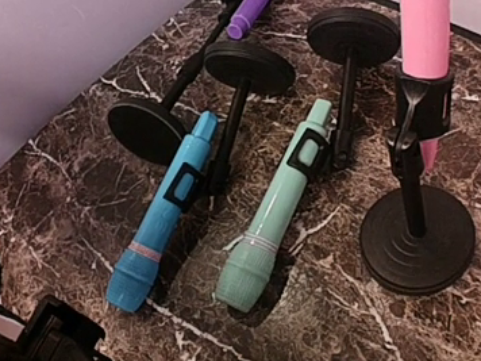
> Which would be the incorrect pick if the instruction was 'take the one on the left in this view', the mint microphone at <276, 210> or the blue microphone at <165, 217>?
the mint microphone
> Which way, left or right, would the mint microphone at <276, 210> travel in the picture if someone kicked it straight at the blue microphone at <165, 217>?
left
